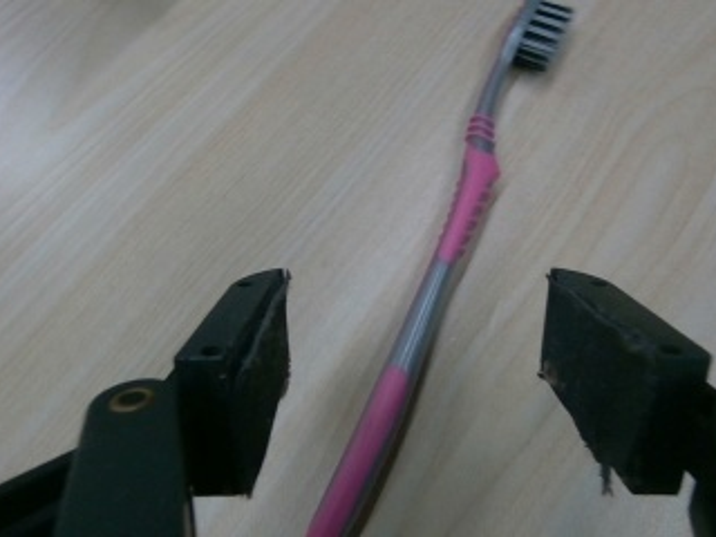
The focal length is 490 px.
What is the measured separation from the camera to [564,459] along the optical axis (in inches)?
4.70

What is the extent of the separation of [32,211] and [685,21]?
231 millimetres

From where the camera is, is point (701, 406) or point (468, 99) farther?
point (468, 99)

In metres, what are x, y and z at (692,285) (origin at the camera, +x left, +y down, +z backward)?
(-0.093, 0.005, -0.131)

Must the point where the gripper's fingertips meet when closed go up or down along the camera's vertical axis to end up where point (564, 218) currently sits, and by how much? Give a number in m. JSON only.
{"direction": "up", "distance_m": 0.023}

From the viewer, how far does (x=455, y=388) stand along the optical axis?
0.422 feet

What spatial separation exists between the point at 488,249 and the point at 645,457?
80 mm

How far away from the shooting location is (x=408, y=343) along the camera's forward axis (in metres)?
0.127

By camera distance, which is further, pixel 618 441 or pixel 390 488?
pixel 390 488

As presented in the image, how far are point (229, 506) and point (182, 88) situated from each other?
139 millimetres

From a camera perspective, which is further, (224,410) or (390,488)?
(390,488)

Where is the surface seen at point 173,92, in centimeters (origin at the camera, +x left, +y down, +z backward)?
(6.6, -6.3, -17.6)

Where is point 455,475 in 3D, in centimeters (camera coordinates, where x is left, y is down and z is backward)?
(-2.5, 5.2, -12.1)

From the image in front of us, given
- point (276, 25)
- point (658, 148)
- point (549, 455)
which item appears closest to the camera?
point (549, 455)

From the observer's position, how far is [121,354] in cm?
14.3

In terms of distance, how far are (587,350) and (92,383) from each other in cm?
13.1

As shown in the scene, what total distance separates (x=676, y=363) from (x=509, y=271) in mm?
76

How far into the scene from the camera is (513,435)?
123 millimetres

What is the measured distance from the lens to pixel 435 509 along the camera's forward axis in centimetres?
11.9

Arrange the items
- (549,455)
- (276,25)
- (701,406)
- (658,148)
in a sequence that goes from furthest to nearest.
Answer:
1. (276,25)
2. (658,148)
3. (549,455)
4. (701,406)

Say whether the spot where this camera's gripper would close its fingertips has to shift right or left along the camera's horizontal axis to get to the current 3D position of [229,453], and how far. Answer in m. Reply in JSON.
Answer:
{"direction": "left", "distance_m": 0.033}

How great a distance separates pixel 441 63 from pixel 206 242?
3.93 inches

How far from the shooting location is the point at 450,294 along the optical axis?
138mm

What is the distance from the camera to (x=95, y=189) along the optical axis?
0.541 ft

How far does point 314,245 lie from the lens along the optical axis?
0.487 ft

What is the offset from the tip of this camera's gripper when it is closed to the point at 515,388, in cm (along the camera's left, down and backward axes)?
(-2.7, 2.4, -1.4)

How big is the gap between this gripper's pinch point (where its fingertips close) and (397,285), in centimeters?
2.8
